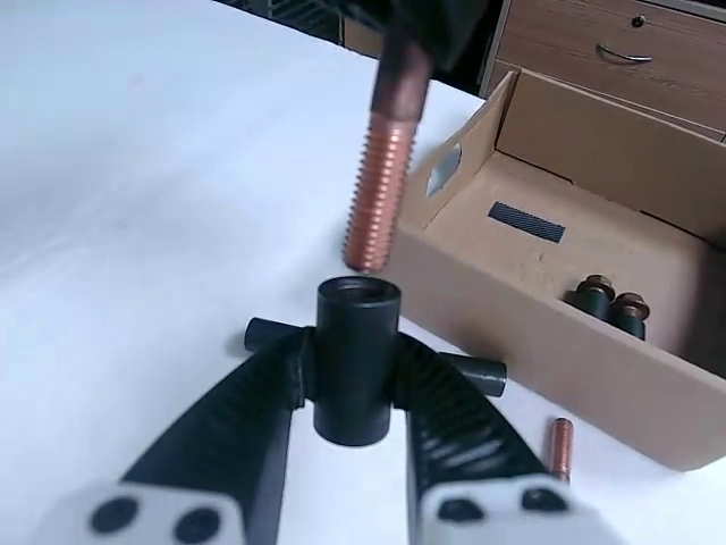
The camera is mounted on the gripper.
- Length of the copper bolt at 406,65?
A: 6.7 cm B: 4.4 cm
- B
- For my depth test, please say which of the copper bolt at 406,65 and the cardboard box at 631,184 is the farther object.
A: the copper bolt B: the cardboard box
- B
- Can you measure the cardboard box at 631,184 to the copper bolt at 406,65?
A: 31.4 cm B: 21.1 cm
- A
